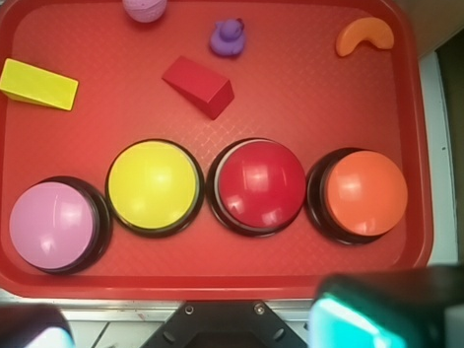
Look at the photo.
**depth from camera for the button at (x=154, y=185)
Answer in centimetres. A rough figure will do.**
I'd estimate 26 cm.

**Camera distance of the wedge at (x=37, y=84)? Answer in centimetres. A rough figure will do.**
The camera is 28 cm from the wedge at (x=37, y=84).

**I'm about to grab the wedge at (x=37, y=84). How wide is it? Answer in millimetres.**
I'd put it at 32 mm.

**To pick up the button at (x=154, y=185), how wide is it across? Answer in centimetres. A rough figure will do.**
Something like 8 cm.

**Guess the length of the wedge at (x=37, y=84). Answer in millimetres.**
Roughly 66 mm.

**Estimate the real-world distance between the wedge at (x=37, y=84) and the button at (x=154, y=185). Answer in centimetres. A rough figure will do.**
Roughly 15 cm.

